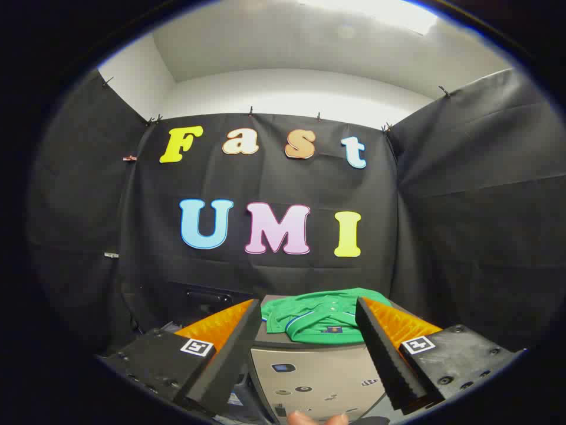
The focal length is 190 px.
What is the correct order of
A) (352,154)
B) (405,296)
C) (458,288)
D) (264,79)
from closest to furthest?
(458,288), (405,296), (352,154), (264,79)

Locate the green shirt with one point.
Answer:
[316,316]

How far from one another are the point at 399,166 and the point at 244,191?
0.977 m

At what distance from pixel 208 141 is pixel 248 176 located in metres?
0.425

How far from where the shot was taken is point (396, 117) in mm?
1335

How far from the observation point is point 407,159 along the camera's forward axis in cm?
95.2

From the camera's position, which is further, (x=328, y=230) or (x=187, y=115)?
(x=187, y=115)

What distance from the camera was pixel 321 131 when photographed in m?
1.209

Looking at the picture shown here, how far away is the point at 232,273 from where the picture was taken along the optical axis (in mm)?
952

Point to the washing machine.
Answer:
(316, 378)

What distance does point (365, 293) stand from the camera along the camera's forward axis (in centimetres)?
51.8

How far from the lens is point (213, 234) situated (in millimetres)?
995

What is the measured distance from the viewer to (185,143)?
3.651 feet

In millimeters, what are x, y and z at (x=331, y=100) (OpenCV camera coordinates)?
(363, -1092, 1336)

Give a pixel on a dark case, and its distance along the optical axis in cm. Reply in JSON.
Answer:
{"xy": [205, 298], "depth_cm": 58.1}

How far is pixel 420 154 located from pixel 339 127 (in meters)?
0.625

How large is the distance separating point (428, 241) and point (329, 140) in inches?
36.88

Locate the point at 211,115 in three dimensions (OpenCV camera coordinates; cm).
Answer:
(-55.2, -80.9, 118.6)

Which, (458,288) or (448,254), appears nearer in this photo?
(458,288)

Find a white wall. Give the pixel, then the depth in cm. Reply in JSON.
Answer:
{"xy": [293, 91], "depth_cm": 134.6}

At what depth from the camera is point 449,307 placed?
1.563ft

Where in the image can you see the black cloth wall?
(487, 207)
